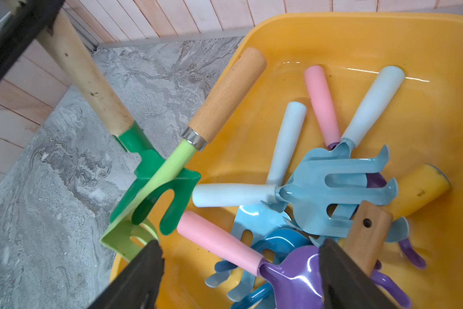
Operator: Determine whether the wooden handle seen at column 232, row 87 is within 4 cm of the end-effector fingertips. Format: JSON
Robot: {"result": false}
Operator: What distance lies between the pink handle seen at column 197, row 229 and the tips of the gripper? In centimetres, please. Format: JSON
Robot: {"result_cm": 15.7}
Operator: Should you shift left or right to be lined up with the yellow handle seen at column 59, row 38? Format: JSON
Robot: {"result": "left"}
